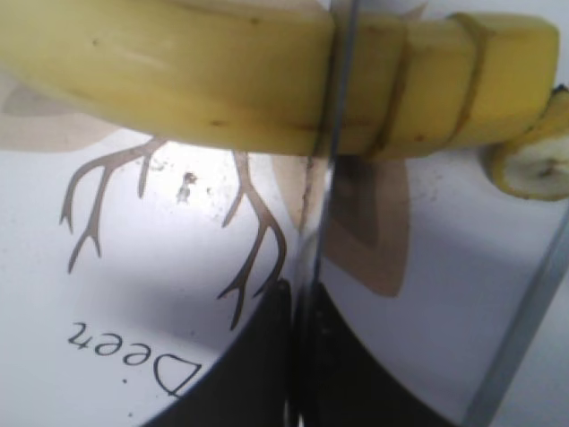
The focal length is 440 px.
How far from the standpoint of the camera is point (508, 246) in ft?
0.438

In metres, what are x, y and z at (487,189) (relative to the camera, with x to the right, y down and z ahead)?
(0.059, -0.007, 0.129)

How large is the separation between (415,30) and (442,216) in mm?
58

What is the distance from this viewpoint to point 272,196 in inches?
5.06

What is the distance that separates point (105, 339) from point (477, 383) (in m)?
0.118

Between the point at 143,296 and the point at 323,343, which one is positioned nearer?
the point at 323,343

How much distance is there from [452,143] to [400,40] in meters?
0.027

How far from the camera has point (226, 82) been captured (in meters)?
0.091

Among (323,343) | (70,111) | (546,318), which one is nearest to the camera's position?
(323,343)

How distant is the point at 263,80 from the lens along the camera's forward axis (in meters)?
0.091

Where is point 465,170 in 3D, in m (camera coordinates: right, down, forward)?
(0.052, -0.012, 0.128)

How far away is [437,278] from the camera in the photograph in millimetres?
136

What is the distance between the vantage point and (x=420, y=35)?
0.091 meters

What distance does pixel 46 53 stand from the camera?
3.54 inches

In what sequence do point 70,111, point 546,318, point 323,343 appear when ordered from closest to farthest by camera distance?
point 323,343, point 70,111, point 546,318

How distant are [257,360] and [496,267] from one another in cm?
8.8

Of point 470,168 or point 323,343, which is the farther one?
point 470,168

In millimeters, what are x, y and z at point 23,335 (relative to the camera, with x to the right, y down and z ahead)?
(-80, 37, 137)

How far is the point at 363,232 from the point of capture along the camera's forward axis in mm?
131

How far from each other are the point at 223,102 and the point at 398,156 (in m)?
0.043

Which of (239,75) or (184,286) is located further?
(184,286)

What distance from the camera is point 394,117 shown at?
9.4cm

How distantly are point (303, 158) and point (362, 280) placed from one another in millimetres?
41
